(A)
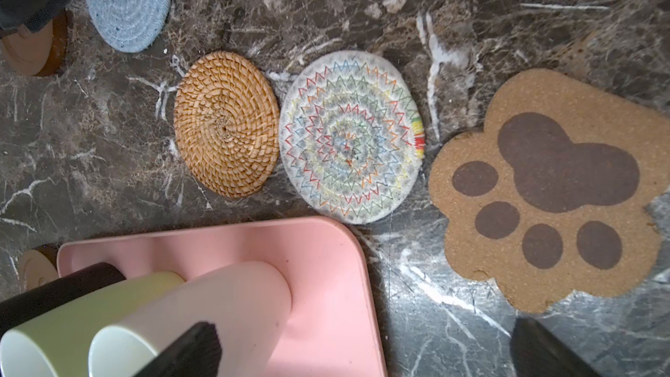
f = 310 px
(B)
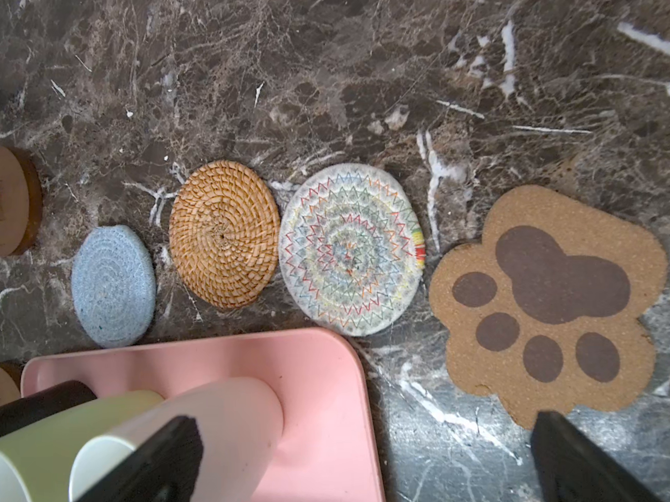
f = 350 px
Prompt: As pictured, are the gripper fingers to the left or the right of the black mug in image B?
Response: right

